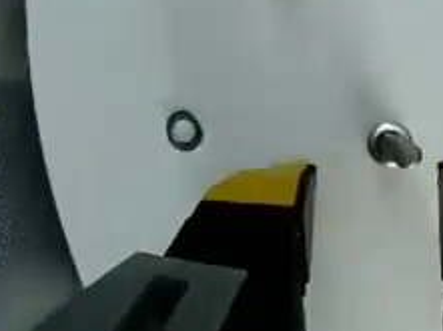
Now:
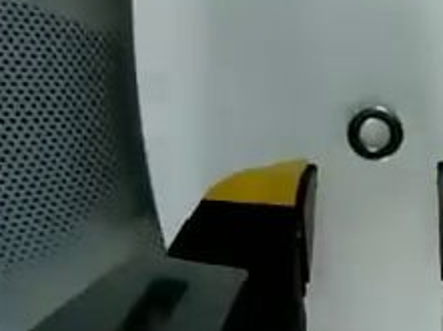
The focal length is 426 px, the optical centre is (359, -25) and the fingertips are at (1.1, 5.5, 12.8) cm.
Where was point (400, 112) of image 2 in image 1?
[197, 112]
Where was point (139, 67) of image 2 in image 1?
[37, 110]
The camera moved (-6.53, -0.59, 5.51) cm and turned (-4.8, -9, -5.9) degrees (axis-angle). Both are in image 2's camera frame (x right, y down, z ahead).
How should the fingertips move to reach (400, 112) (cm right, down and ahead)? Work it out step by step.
In image 1: (197, 112)
Lens distortion: too large to triangulate
Estimated depth ≈ 14.4 cm
Right of the camera ≈ 1.4 cm
Down from the camera ≈ 4.8 cm
From the fingertips = (right, down, depth) - fingertips = (1.4, 4.8, 14.4) - (1.1, 5.5, 12.8) = (0.3, -0.7, 1.6) cm
Between the fingers? no
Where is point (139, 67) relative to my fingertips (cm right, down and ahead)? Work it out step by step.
In image 1: (37, 110)
Lens distortion: too large to triangulate
Estimated depth ≈ 15.4 cm
Right of the camera ≈ -9.0 cm
Down from the camera ≈ 3.7 cm
From the fingertips = (right, down, depth) - fingertips = (-9.0, 3.7, 15.4) - (1.1, 5.5, 12.8) = (-10.1, -1.8, 2.6) cm
Between the fingers? no
